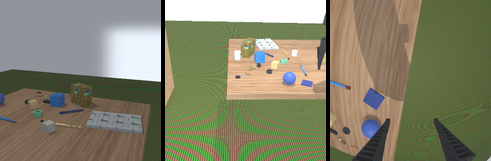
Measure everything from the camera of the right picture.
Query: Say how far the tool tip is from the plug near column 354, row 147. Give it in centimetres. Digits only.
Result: 34.0
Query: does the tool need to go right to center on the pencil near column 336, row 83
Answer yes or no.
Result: No
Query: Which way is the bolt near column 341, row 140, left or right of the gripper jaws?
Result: left
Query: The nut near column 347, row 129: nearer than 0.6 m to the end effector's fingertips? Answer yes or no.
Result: Yes
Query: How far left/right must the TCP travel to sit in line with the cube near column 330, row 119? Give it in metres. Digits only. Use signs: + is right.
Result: -0.264
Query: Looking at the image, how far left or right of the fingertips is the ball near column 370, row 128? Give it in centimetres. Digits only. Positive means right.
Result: -10.2
